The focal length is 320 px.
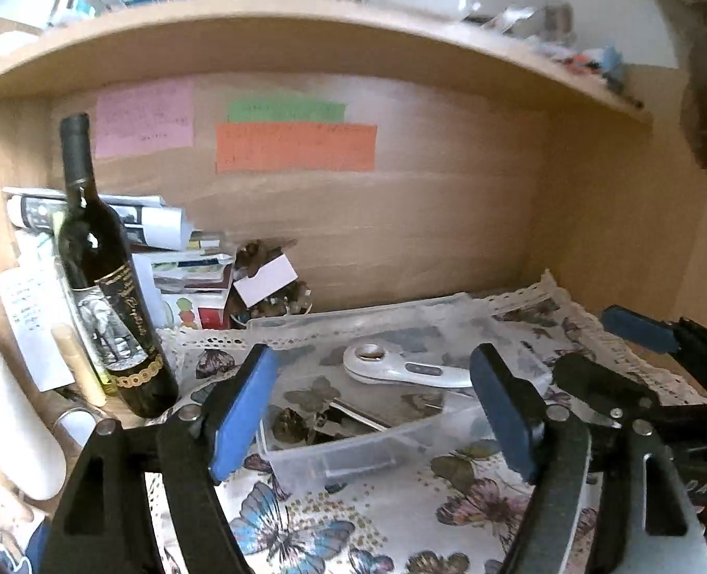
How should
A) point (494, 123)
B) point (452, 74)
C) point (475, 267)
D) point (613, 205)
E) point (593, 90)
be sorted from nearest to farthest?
point (593, 90), point (452, 74), point (613, 205), point (494, 123), point (475, 267)

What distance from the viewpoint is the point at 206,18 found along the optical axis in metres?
0.119

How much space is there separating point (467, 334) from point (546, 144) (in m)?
0.358

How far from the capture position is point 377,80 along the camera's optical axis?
0.342 meters

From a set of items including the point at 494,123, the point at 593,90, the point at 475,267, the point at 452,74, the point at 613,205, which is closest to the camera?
the point at 593,90

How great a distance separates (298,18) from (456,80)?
23.4cm

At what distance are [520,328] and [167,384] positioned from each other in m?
0.464

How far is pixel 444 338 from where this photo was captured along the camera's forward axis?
0.409 m

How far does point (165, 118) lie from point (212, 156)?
0.082m

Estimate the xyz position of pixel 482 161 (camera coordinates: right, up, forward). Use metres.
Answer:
(0.199, 0.193, 0.436)

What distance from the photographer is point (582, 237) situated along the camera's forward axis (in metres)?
0.400

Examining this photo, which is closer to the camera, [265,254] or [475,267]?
[265,254]

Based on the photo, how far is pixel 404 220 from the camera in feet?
1.484

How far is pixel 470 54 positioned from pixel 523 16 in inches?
2.19

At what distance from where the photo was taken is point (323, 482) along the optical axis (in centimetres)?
22.5

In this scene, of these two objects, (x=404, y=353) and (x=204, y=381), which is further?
(x=404, y=353)

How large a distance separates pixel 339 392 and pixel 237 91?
1.182 ft

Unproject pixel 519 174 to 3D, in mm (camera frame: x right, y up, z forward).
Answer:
(280, 188, 462)

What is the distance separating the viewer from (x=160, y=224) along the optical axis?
0.820 ft

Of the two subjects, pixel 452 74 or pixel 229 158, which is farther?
pixel 229 158

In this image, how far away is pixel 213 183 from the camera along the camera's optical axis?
355 millimetres

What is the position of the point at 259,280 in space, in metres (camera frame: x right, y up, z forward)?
(-0.108, 0.007, 0.356)

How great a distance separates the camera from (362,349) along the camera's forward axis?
0.330m
